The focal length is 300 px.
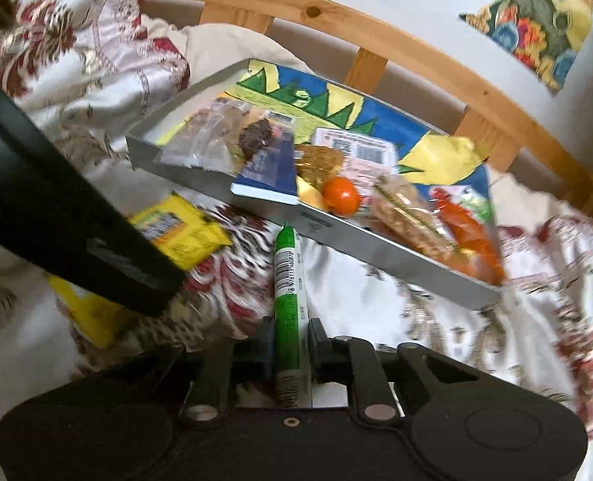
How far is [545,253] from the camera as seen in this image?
297mm

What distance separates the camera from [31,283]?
0.126 meters

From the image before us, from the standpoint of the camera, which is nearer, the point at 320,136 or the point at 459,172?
the point at 320,136

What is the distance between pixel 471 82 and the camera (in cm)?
35.9

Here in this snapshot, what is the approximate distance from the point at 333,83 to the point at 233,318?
34.9 centimetres

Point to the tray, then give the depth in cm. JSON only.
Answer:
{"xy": [390, 253], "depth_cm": 22.1}

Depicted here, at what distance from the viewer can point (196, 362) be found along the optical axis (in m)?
0.082

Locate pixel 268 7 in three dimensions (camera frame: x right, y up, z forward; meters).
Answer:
(-0.040, 0.360, 0.364)

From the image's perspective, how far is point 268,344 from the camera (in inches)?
4.03

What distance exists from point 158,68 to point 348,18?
0.277m

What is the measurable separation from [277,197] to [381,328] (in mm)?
114

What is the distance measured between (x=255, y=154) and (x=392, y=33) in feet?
1.043

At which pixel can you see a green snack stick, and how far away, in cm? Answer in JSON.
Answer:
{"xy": [288, 289], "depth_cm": 15.3}

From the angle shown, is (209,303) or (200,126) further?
(200,126)

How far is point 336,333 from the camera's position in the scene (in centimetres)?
18.3

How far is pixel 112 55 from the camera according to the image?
267mm

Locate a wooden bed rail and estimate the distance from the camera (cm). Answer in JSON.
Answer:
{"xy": [410, 46], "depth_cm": 35.6}

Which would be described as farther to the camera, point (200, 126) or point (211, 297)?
point (200, 126)

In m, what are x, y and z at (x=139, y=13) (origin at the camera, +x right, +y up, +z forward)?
(-0.242, 0.360, 0.328)

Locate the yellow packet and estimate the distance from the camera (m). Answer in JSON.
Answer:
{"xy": [183, 232], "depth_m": 0.179}

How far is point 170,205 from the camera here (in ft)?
0.628
